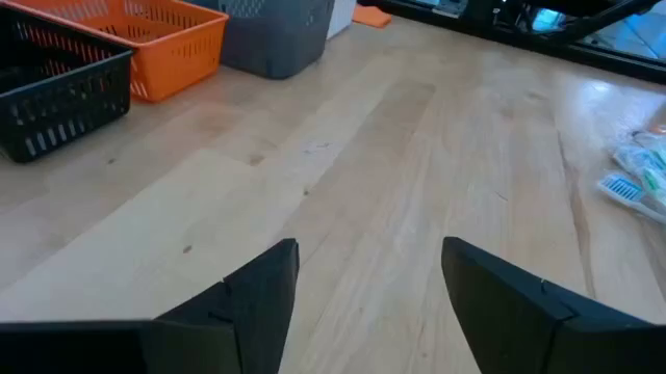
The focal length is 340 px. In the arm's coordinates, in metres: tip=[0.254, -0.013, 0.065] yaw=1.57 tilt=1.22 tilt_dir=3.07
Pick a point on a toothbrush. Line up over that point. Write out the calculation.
Toothbrush: at (616, 185)
Spot straight below the gripper: (326, 351)
Gap right in the image ≈ 0.230 m
Gap up in the image ≈ 0.139 m
Image right, in the arm's axes = (cos(yaw), sin(yaw)) = (cos(1.57), sin(1.57)) = (0.001, 1.000)
Image up, in the arm's axes = (-sin(yaw), cos(yaw)) = (-1.000, 0.001)
Move = gap right * image right + gap up * image up = 0.230 * (0.001, 1.000) + 0.139 * (-1.000, 0.001) = (-0.139, 0.230) m
Target = tip + move = (0.254, -0.013) + (-0.139, 0.230) = (0.115, 0.217) m
Distance to move = sqrt((-0.139)^2 + 0.230^2) = 0.269 m
Lined up already (within 0.02 m)? 0.269 >= 0.02, so no
